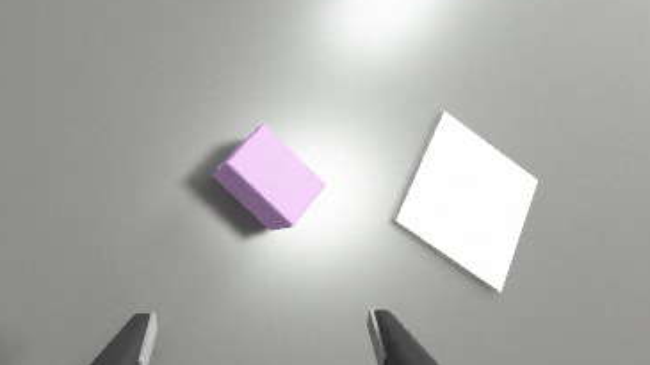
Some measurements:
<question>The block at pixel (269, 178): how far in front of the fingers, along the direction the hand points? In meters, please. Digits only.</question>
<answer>0.092</answer>
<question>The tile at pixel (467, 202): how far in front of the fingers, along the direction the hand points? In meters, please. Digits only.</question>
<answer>0.144</answer>
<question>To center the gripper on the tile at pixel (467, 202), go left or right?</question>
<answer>right</answer>
